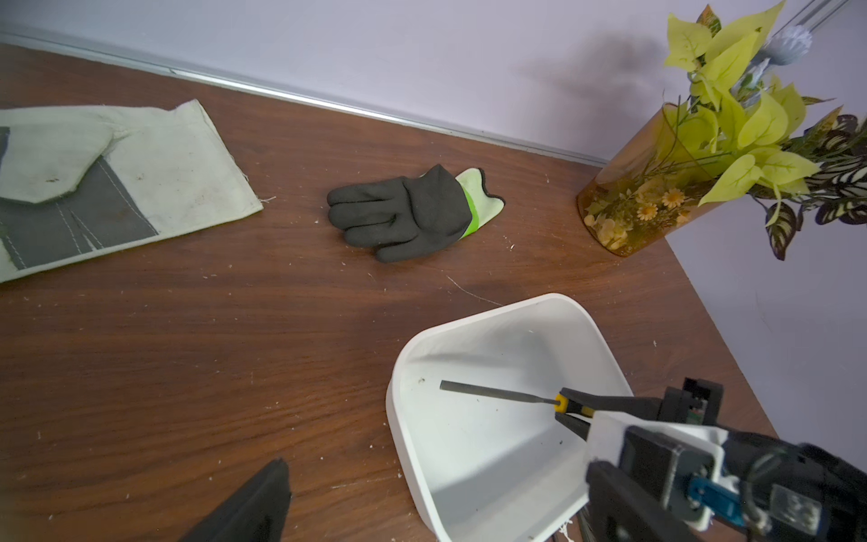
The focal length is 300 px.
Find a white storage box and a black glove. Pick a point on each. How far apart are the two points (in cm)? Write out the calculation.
White storage box: at (492, 461), depth ≈ 28.9 cm
Black glove: at (402, 215), depth ≈ 34.7 cm
Offset across the image ≈ 24.9 cm
Depth offset = 34.7 - 28.9 = 5.8 cm
Distance = √(offset across the image² + depth offset²) = √(24.9² + 5.8²) = 25.6 cm
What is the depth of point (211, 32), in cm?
32.8
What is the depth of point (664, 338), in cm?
49.4
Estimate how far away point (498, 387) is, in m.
0.324
